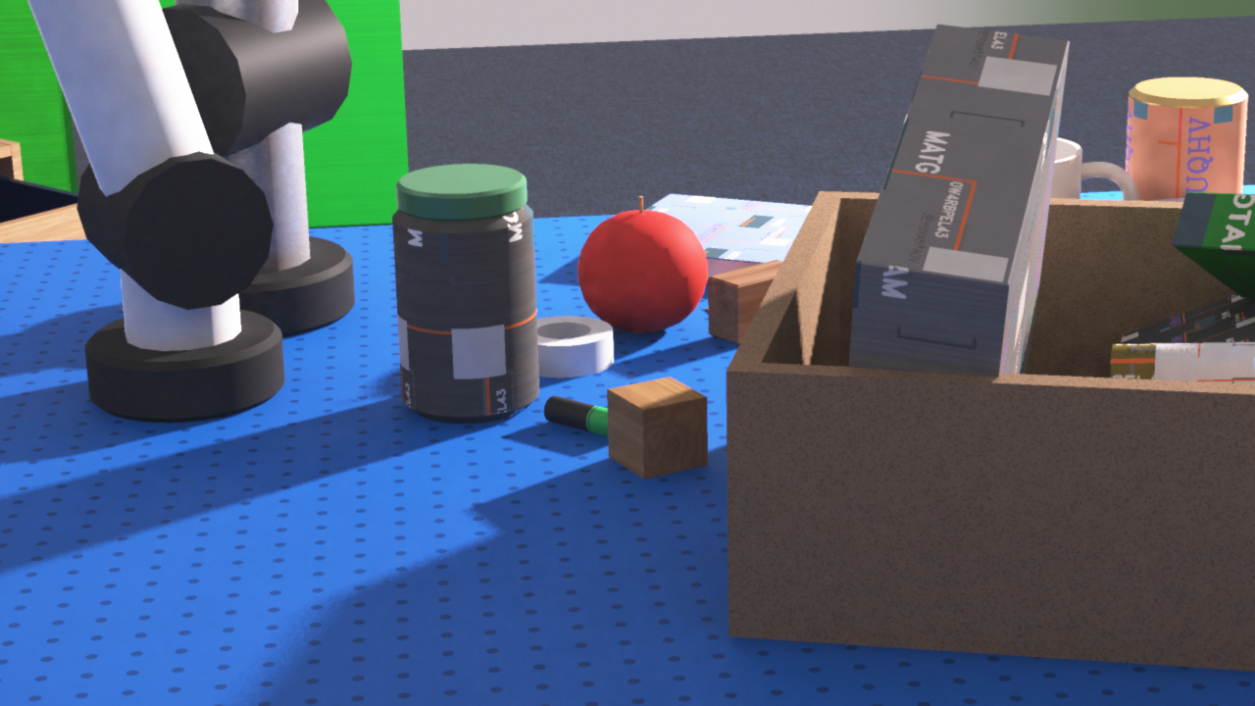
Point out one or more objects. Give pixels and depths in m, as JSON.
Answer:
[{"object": "battery", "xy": [577, 415], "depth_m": 1.296}, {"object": "block", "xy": [657, 428], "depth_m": 1.227}]

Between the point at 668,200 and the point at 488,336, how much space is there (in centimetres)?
41.4

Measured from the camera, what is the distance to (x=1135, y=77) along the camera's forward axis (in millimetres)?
5275

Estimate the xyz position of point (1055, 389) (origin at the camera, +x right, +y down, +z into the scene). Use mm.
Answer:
(172, 15, 985)

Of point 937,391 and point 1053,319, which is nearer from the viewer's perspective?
point 937,391

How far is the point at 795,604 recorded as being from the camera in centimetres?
103.8

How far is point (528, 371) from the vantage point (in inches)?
52.04

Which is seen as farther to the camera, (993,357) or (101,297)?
(101,297)

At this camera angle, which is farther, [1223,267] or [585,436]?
[585,436]

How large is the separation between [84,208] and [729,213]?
0.476 metres

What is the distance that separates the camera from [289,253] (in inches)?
58.42

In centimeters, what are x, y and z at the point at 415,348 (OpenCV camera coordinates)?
(-11.3, -0.2, 130.8)

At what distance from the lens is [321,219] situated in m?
4.235

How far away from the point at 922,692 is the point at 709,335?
48.7 cm

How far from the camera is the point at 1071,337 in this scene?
1274 millimetres

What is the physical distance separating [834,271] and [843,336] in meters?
0.049

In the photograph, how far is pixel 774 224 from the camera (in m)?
1.623

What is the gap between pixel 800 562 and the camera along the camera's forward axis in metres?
1.031
